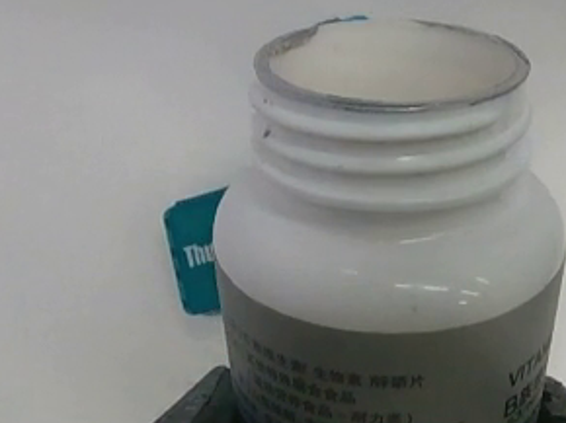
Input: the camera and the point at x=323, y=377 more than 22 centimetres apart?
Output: no
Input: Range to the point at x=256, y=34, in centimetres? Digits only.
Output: 30.0
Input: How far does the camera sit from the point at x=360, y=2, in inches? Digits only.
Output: 11.5
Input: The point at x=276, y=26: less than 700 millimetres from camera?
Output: yes
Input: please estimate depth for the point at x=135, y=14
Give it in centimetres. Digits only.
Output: 31.3
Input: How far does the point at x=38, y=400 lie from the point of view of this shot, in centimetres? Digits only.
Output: 28.7
